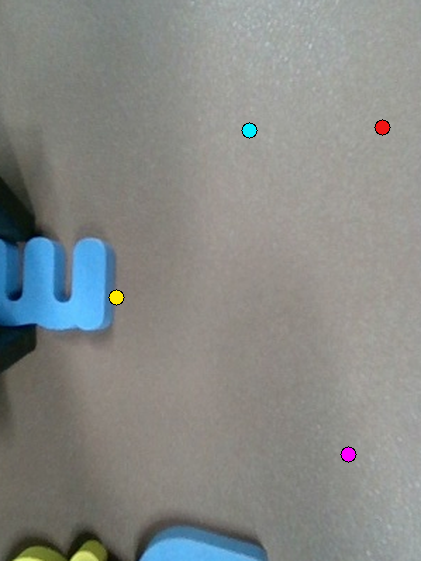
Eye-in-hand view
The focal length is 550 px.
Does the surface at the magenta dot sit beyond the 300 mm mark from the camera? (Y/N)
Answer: N.
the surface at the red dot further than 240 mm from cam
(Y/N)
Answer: N.
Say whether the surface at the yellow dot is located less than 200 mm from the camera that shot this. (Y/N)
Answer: Y.
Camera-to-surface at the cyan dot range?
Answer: 144 mm.
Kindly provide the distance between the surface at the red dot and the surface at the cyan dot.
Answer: 33 mm.
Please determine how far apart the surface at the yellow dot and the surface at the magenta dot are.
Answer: 73 mm.
